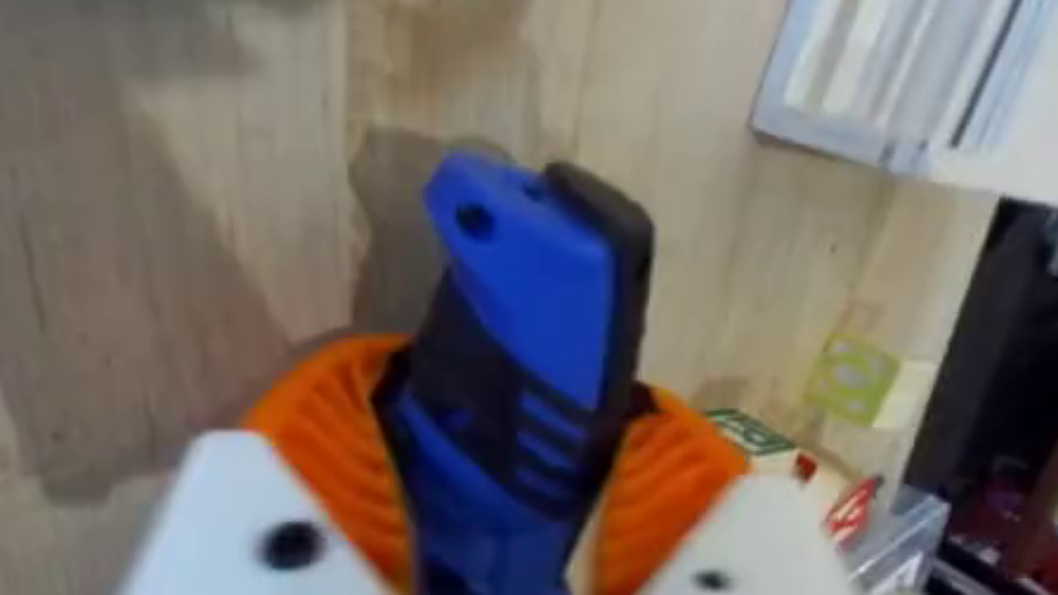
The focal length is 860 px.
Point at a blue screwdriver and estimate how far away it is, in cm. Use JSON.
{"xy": [516, 381], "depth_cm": 16.9}
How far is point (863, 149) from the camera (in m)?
0.224
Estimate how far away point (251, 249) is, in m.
0.174
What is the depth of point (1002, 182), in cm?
24.4
